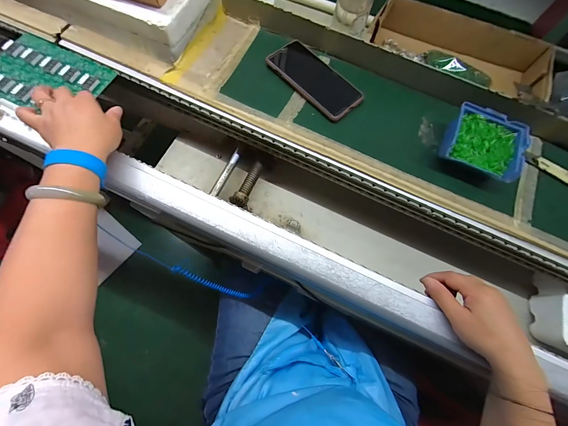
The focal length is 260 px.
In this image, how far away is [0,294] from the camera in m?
0.221

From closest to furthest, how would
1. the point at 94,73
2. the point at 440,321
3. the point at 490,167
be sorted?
the point at 440,321 → the point at 490,167 → the point at 94,73

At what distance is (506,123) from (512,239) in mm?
174

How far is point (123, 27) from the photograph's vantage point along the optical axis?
1.490 ft

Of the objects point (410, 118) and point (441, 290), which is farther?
point (410, 118)

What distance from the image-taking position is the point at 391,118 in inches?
17.66

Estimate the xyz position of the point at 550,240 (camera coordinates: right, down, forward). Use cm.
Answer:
(38.9, 4.1, 38.4)

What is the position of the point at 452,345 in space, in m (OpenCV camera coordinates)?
(0.215, 0.170, 0.333)

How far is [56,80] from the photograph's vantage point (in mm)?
434

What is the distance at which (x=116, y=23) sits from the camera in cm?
45.3

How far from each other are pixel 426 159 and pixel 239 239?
326 millimetres

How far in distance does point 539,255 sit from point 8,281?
642 mm

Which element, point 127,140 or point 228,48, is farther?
point 127,140

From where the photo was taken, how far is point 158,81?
0.433 meters

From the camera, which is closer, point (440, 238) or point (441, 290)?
point (441, 290)

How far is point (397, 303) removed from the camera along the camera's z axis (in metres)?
0.337

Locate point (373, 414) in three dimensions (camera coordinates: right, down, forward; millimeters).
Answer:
(82, 185, 239)

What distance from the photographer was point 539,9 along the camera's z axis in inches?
60.28

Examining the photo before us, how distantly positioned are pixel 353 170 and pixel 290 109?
0.464 feet

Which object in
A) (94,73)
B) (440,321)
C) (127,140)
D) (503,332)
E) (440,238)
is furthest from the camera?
(127,140)

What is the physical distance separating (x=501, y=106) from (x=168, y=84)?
54.7 cm

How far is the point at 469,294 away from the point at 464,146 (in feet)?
0.696

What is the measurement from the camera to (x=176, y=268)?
449 millimetres
